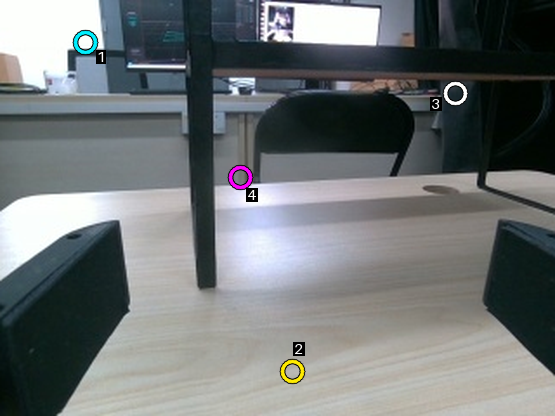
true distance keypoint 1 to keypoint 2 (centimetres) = 383
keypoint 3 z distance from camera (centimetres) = 151
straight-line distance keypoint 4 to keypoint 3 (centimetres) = 93
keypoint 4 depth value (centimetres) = 164
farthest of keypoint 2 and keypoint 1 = keypoint 1
